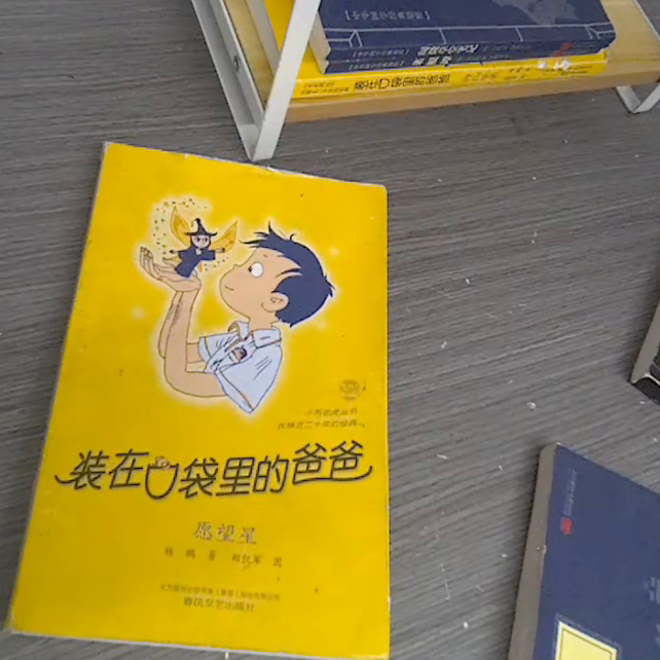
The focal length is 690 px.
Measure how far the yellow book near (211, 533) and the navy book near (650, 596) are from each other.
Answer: 207 millimetres
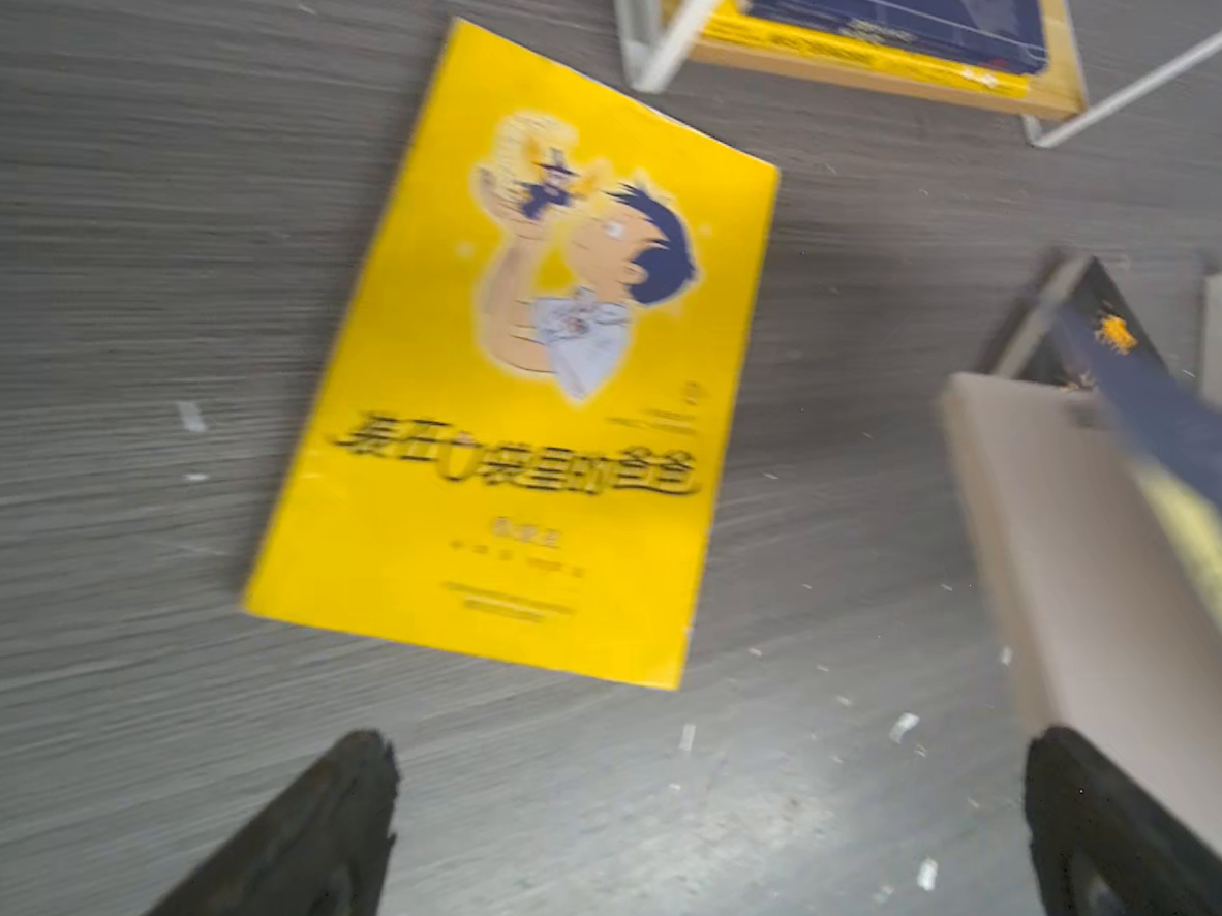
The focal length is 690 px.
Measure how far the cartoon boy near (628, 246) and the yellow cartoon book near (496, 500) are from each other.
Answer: 107 millimetres
